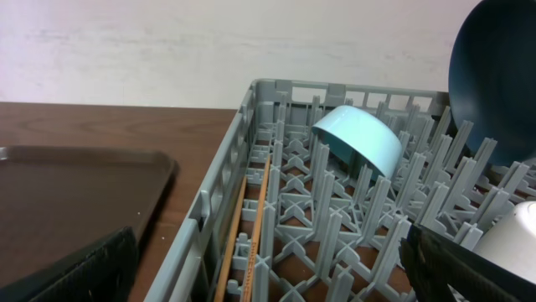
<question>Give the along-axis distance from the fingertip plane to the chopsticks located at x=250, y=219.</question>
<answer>186 mm</answer>
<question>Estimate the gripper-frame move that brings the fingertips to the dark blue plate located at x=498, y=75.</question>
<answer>319 mm to the right, then 10 mm up, then 310 mm forward</answer>
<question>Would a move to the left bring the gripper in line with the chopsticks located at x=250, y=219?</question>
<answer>yes</answer>
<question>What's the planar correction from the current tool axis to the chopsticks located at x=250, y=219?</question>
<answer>19 mm to the left, then 136 mm down</answer>
